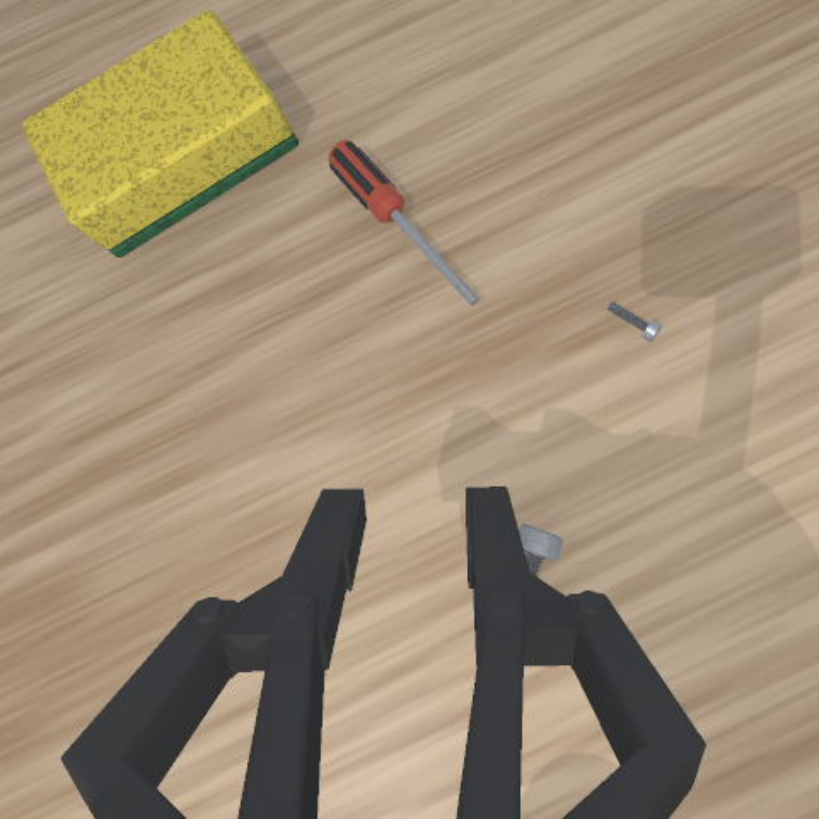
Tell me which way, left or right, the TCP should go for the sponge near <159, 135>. The sponge near <159, 135>? left.
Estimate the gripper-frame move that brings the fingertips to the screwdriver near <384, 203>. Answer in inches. The fingertips need to go 0.7 in left, 2.0 in up and 5.1 in forward.
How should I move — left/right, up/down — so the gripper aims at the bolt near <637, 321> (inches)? I'd say 3.1 in right and 0.6 in up.
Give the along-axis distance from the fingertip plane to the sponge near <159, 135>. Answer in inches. Estimated 5.8 in.
